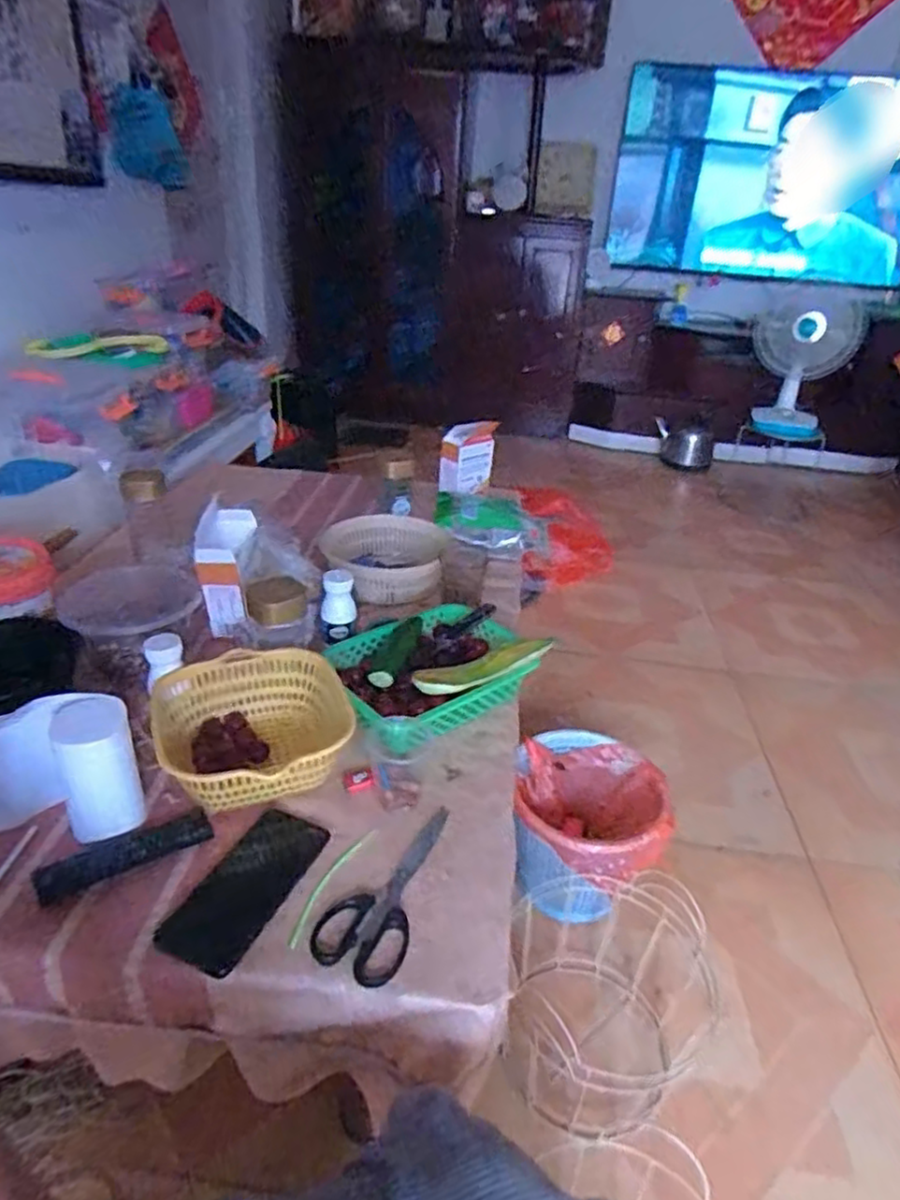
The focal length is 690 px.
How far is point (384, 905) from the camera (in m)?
0.631
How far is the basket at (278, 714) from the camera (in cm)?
74.9
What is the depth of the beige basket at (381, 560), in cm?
112.0
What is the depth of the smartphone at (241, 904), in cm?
62.8
